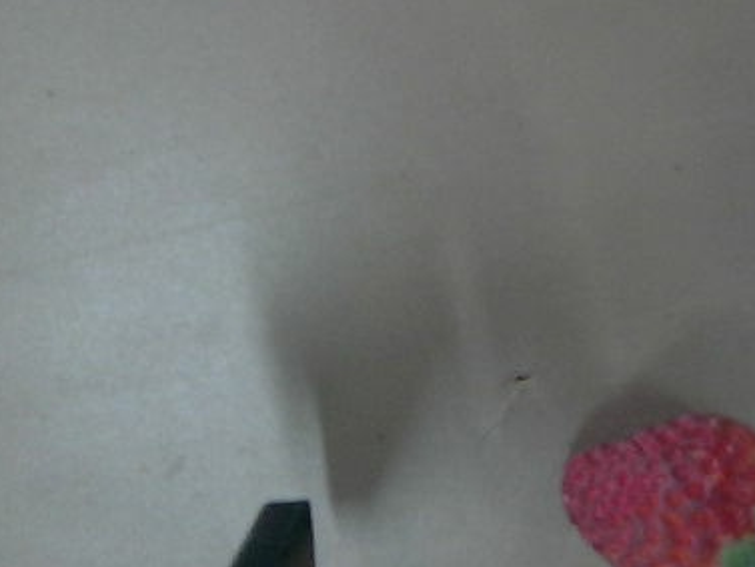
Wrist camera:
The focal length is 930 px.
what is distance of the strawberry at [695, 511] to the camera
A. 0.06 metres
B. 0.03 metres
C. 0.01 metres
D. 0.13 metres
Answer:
D. 0.13 metres
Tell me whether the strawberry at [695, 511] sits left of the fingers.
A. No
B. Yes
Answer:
A. No
